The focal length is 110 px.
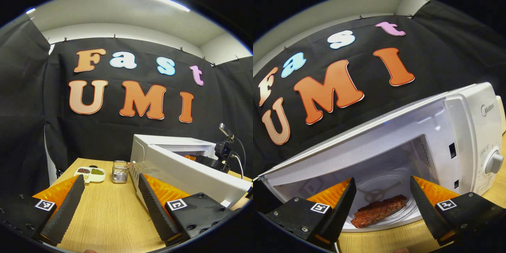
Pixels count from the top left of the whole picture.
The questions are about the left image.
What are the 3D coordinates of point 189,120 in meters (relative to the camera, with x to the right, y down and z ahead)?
(0.605, -0.063, 0.952)

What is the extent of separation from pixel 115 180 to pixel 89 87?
770mm

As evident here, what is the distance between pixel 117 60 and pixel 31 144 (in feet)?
3.52

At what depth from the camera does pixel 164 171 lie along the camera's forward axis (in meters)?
0.27

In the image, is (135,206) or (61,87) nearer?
(135,206)

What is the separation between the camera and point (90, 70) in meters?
0.81

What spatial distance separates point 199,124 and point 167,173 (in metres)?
0.97

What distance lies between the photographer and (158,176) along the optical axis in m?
0.29

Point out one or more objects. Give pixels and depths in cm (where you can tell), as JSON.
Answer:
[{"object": "small glass container", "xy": [120, 172]}, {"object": "wooden counter", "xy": [109, 214]}, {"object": "sectioned dish", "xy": [90, 174], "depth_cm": 52.0}, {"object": "oven door", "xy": [190, 175], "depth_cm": 18.0}]

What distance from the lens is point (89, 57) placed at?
0.81 metres

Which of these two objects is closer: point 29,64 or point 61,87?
point 29,64

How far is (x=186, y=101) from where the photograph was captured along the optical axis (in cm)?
93.6

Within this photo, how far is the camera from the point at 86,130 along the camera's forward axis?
2.783 ft

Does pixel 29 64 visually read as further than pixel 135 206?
Yes

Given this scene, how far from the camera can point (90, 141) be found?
0.86m

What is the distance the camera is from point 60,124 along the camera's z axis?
0.85m

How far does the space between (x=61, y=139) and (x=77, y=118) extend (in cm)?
27.3

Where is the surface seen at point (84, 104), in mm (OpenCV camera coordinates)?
(-328, -202, 822)
